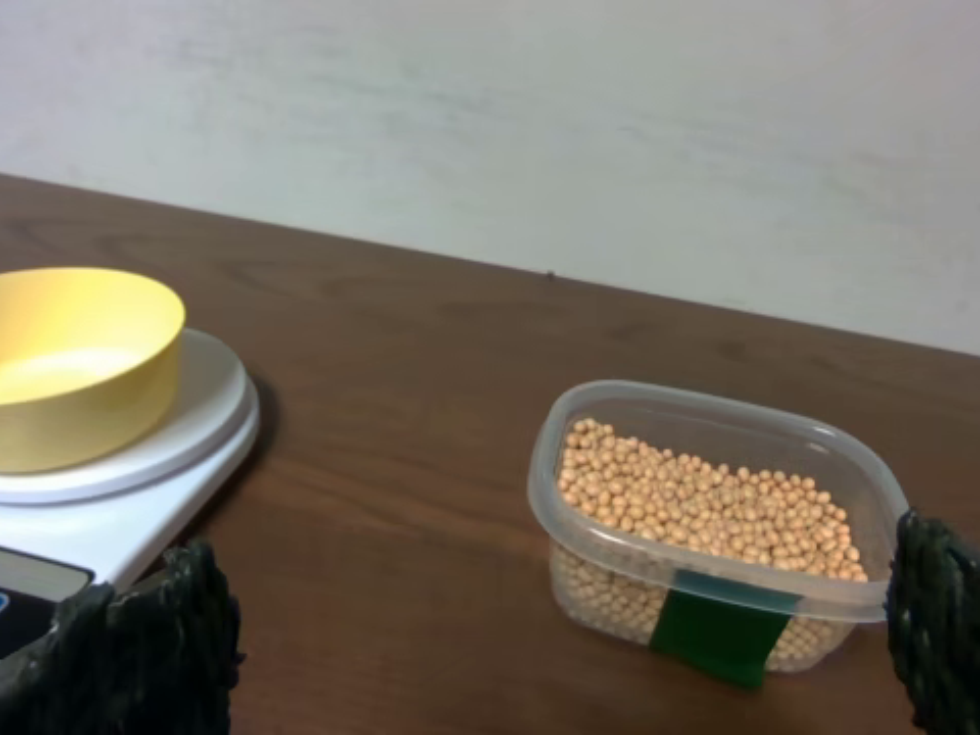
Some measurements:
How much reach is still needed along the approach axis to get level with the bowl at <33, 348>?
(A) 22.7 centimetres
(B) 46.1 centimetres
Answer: (A) 22.7 centimetres
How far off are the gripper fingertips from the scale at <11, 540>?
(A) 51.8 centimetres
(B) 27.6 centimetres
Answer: (B) 27.6 centimetres
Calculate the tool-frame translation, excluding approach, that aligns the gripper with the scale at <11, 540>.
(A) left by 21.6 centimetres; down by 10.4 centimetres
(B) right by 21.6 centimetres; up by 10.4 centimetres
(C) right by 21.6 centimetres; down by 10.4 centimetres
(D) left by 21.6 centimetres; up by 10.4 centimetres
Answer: (A) left by 21.6 centimetres; down by 10.4 centimetres
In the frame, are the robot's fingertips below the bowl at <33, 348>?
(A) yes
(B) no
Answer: (A) yes
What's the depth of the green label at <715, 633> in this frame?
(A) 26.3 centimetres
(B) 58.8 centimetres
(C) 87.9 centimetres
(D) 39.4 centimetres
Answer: (A) 26.3 centimetres
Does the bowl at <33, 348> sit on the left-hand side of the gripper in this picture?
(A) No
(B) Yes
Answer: (B) Yes
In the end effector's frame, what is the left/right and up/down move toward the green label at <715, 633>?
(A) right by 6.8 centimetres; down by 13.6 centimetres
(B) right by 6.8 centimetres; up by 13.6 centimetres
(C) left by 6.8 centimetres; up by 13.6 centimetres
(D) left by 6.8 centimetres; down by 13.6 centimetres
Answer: (A) right by 6.8 centimetres; down by 13.6 centimetres
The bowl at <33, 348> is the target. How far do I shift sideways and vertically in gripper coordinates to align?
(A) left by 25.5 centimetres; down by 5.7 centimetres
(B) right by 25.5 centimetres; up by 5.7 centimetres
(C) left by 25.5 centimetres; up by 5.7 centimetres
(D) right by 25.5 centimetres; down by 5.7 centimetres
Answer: (A) left by 25.5 centimetres; down by 5.7 centimetres
